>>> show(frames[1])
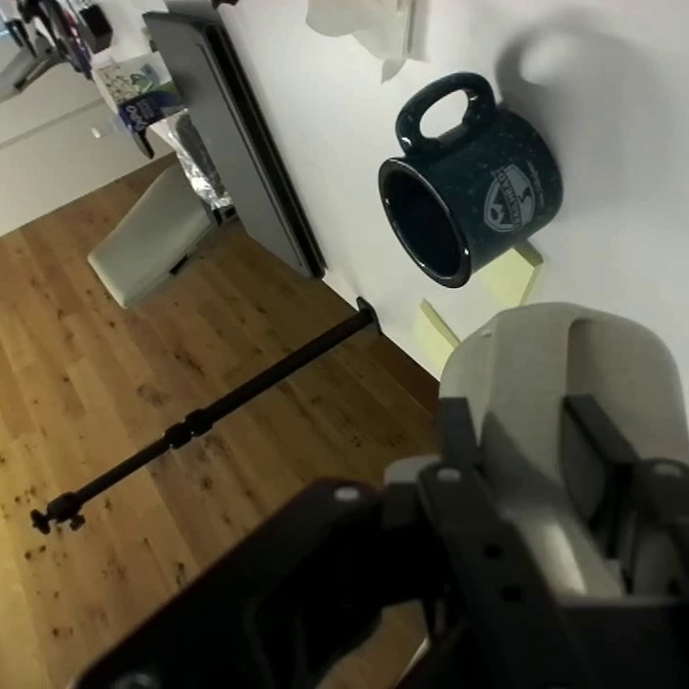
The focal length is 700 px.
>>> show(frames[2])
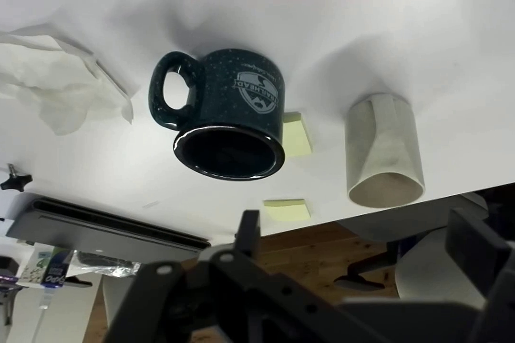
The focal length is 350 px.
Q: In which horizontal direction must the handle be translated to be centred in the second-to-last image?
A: Left.
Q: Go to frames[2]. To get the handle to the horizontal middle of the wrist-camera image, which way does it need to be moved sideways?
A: Right.
